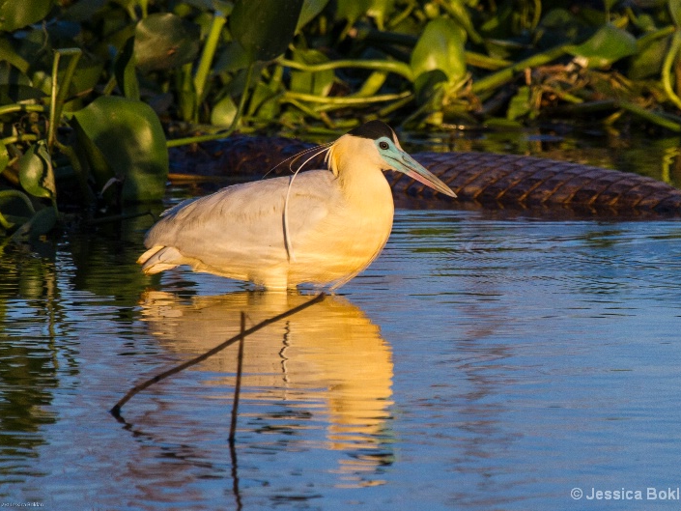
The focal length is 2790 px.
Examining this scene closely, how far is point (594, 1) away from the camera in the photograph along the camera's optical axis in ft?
107

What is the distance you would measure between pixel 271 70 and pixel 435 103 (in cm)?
168

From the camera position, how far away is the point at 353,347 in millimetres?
9609

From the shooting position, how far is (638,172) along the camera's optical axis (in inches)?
785

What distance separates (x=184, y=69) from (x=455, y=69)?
393 cm

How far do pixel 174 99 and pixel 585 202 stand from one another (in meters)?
7.08

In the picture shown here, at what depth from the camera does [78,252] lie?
13802 mm

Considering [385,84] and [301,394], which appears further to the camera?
[385,84]

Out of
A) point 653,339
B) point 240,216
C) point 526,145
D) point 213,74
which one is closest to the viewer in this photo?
point 653,339

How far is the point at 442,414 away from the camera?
7.85m

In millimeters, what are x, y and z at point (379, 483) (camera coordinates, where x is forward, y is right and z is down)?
(6718, 93, 549)

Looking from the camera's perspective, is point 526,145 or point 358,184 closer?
point 358,184

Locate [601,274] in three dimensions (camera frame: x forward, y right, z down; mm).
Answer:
(12293, 1150, 85)

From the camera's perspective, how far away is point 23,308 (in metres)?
11.0

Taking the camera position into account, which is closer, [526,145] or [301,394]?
[301,394]

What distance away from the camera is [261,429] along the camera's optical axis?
7.56 meters

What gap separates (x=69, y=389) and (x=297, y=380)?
0.71m

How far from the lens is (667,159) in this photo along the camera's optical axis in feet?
70.7

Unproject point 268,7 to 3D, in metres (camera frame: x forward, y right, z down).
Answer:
(15.63, -0.41, -1.39)

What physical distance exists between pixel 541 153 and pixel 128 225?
774cm

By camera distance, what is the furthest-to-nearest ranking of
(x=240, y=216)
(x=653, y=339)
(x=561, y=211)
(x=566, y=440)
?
(x=561, y=211) → (x=240, y=216) → (x=653, y=339) → (x=566, y=440)

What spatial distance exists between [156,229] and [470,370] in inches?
137

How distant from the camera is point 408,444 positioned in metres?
7.28
